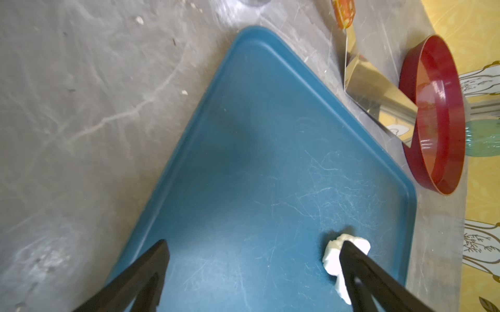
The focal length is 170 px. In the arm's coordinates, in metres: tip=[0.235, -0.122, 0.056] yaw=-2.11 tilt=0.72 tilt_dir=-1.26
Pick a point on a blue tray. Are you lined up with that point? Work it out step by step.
Blue tray: at (278, 176)
Spot straight below the gripper: (219, 221)
Offset right in the image ~ 0.060 m
Offset up in the image ~ 0.031 m
Image right, in the arm's axes = (cos(yaw), sin(yaw)) = (cos(-2.11), sin(-2.11)) = (-0.513, -0.858)
Image up, in the arm's axes = (-sin(yaw), cos(yaw)) = (0.858, -0.513)
Move = offset right * image right + offset up * image up = 0.060 * (-0.513, -0.858) + 0.031 * (0.858, -0.513) = (-0.004, -0.067) m
New position = tip + move = (0.235, -0.122) + (-0.004, -0.067) = (0.231, -0.189) m
Length of the move = sqrt((-0.004)**2 + (-0.067)**2) = 0.067 m
Lined up (within 0.02 m)? 0.067 >= 0.02, so no
